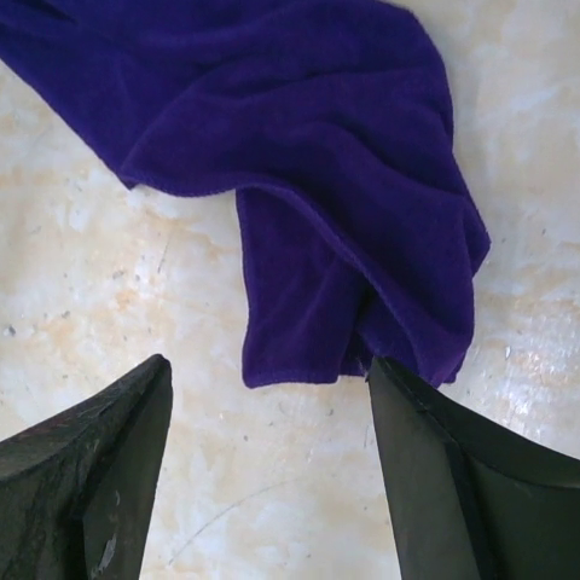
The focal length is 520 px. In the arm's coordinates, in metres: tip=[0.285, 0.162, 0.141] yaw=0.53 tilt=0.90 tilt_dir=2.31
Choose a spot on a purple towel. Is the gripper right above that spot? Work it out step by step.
Purple towel: at (274, 99)
Spot straight below the gripper: (330, 338)
Offset right in the image ~ -0.027 m
Offset up in the image ~ 0.113 m
Image right, in the arm's axes = (cos(yaw), sin(yaw)) = (cos(0.53), sin(0.53)) = (0.863, 0.506)
Image up, in the arm's axes = (-sin(yaw), cos(yaw)) = (-0.506, 0.863)
Move = offset right * image right + offset up * image up = -0.027 * (0.863, 0.506) + 0.113 * (-0.506, 0.863) = (-0.080, 0.084) m
Target = tip + move = (0.285, 0.162) + (-0.080, 0.084) = (0.205, 0.246) m
Length of the move = sqrt((-0.080)**2 + 0.084**2) = 0.116 m
Lined up (within 0.02 m)? 0.116 >= 0.02, so no
